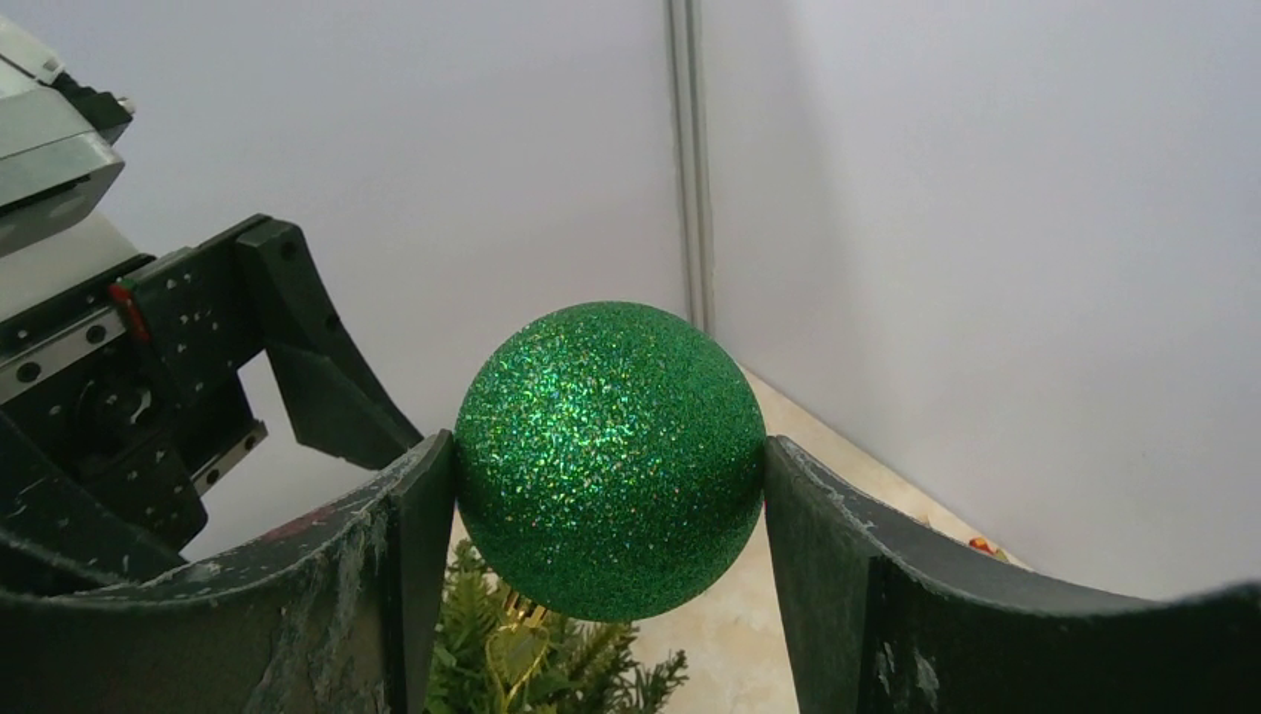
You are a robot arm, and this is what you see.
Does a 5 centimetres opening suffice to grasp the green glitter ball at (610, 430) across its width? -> nope
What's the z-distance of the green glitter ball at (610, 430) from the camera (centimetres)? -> 12.7 centimetres
